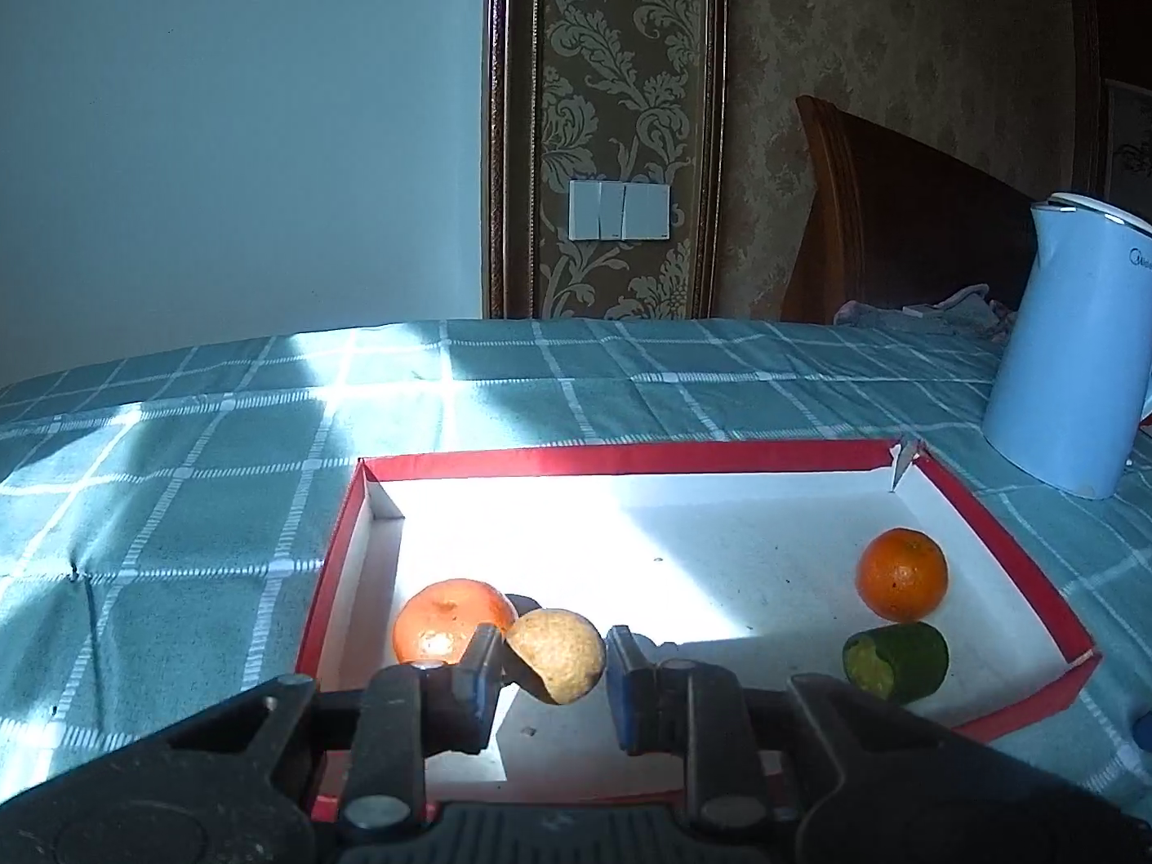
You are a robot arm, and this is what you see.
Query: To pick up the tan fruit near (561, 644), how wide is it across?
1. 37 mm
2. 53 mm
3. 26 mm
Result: 3
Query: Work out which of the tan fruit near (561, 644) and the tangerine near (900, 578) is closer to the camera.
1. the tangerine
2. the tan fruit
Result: 2
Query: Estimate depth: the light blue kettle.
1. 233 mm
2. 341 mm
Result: 2
